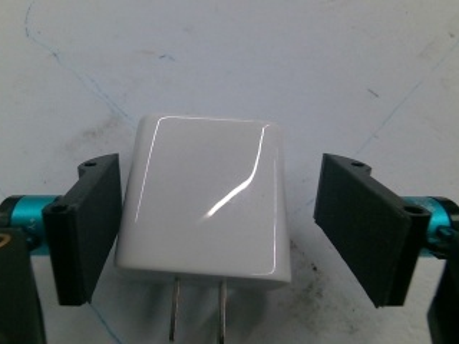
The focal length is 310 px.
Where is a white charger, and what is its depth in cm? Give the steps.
Pixel: (204, 232)
Edge pixels: (120, 226), (285, 231)
Apparent size = √((285 - 120)² + (231 - 226)²) = 165 px
Physical size ≈ 4.4 cm
Depth = focal length × physical size / apparent size = 310 × 4.4 / 165 = 8.3 cm
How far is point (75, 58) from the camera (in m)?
0.146
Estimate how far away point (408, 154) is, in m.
0.126
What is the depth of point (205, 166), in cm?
8.9
